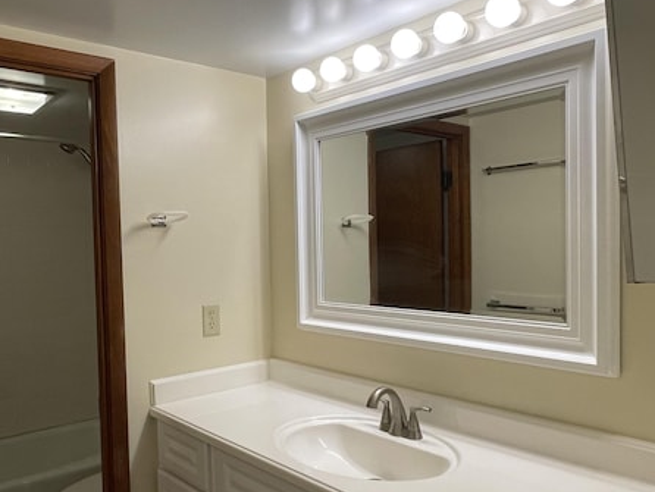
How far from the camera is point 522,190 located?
159 centimetres

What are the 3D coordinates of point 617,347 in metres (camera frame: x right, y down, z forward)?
(0.68, 0.24, 1.38)

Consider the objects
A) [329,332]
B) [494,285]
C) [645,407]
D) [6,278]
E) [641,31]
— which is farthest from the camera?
[6,278]

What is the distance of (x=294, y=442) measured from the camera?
1673 millimetres

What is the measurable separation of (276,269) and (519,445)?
1.12 meters

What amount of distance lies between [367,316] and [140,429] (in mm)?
889

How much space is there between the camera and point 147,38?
5.88 ft

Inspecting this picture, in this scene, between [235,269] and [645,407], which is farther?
[235,269]

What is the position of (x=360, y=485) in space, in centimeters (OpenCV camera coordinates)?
(7, 55, 129)

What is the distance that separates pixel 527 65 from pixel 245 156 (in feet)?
3.60

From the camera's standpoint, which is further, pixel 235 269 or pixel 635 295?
pixel 235 269

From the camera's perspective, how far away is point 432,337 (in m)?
1.77

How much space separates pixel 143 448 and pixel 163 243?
0.73 m

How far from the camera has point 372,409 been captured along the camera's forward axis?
173 cm

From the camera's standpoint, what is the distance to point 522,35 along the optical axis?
1522mm

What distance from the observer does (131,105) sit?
74.7 inches

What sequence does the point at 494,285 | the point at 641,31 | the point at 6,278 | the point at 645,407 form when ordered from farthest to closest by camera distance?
the point at 6,278 → the point at 494,285 → the point at 645,407 → the point at 641,31

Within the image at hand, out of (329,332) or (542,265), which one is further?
(329,332)

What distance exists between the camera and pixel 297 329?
218 centimetres

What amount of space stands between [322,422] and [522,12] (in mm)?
1286

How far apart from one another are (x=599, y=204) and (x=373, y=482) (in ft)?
2.78

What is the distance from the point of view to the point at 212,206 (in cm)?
210

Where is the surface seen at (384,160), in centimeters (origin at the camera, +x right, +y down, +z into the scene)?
(19, -29, 194)
